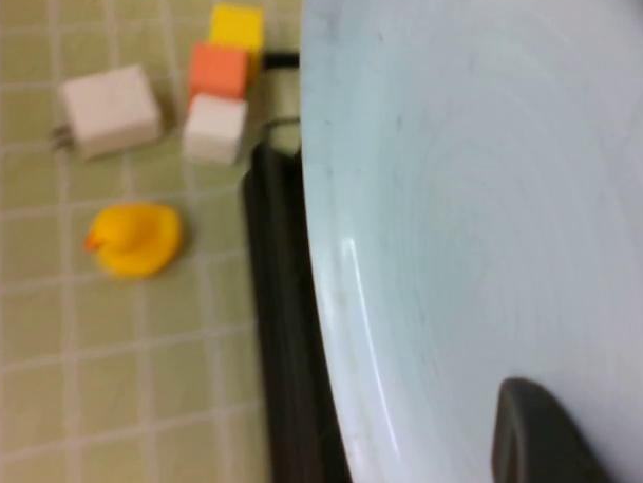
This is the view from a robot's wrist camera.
- camera to the spot at column 146, row 60 longer than camera to the spot at column 216, row 348?
- Yep.
- camera to the spot at column 228, row 408 longer than camera to the spot at column 136, row 20?
- Nope.
- Estimate the real-world distance between the spot at column 136, row 20 and the spot at column 161, row 149.
- Approximately 11.0 cm.
- Depth estimate for the spot at column 161, row 149, please.
- Approximately 44.2 cm.
- Let me know the depth of the spot at column 287, row 301.
- Approximately 38.7 cm.
- Give me the range from the camera to the spot at column 162, row 309.
- Approximately 39.7 cm.
- Judging from the image, how far is the spot at column 146, row 60 from the spot at column 287, row 301?
- Approximately 21.3 cm.
